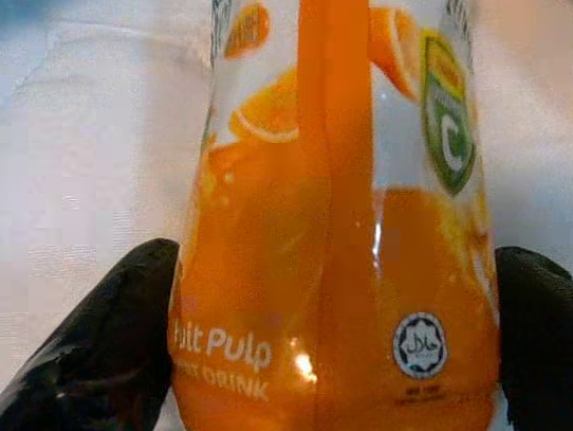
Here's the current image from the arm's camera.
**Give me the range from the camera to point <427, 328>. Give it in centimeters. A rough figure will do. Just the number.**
6

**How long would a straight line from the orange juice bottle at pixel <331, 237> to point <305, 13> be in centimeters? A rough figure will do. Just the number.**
4

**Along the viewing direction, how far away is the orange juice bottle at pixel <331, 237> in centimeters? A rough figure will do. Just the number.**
6

